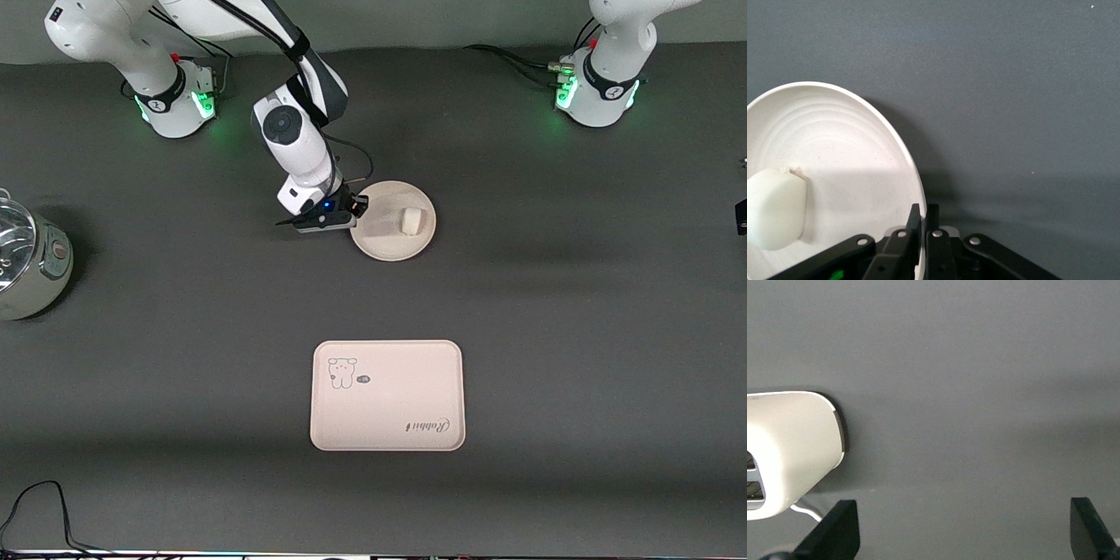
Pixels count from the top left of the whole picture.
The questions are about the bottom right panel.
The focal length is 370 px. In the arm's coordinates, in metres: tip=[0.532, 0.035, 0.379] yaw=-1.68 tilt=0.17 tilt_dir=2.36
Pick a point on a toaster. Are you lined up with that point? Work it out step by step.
Toaster: at (764, 452)
Spot straight below the gripper: (1008, 370)
Gap right in the image ≈ -0.278 m
Gap up in the image ≈ -0.069 m
Image right, in the arm's axes = (cos(yaw), sin(yaw)) = (cos(-1.68), sin(-1.68)) = (-0.109, -0.994)
Image up, in the arm's axes = (-sin(yaw), cos(yaw)) = (0.994, -0.109)
Move = gap right * image right + gap up * image up = -0.278 * (-0.109, -0.994) + (-0.069) * (0.994, -0.109) = (-0.038, 0.284) m
Target = tip + move = (0.532, 0.035) + (-0.038, 0.284) = (0.494, 0.319) m
Distance to move = sqrt((-0.038)^2 + 0.284^2) = 0.287 m
Lined up (within 0.02 m)? 0.287 >= 0.02, so no
